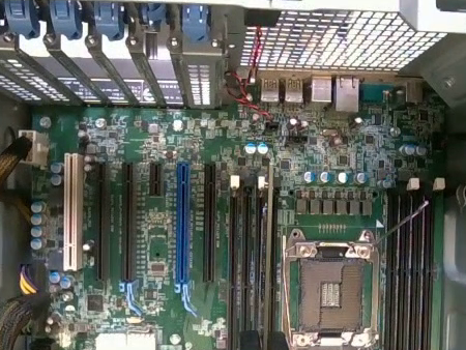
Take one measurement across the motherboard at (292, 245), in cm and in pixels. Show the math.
Physical size ≈ 32.0 cm
Endpoints: (33, 261), (441, 236)
Apparent size = √((441 − 33)² + (261 − 236)²) = 409 px
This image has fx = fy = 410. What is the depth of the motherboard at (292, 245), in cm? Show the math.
Depth = focal length × physical size ÷ apparent size = 410 × 32.0 ÷ 409 = 32.1 cm
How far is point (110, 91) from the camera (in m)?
0.275
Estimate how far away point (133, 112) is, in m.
0.313
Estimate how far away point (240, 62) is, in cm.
27.2
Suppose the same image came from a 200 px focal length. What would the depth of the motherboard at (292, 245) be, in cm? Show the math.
Depth = focal length × physical size ÷ apparent size = 200 × 32.0 ÷ 409 = 15.6 cm
